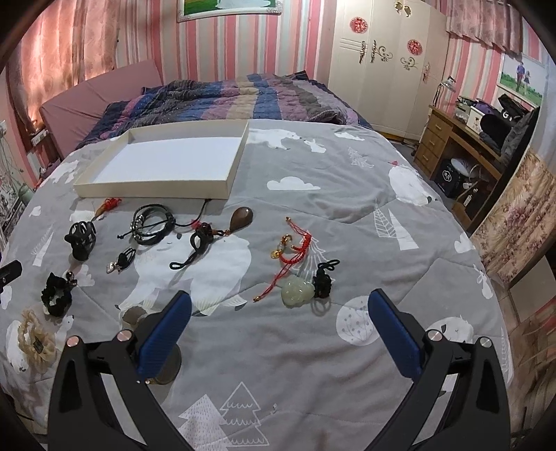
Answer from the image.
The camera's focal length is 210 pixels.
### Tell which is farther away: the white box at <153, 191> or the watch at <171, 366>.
The white box

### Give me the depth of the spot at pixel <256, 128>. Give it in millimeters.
466 millimeters

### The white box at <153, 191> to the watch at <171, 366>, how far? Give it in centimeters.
24.3 centimeters

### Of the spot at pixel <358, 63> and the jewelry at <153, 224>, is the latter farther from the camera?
No

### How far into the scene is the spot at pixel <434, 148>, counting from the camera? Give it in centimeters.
169.6 centimeters

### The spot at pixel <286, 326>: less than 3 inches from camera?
No

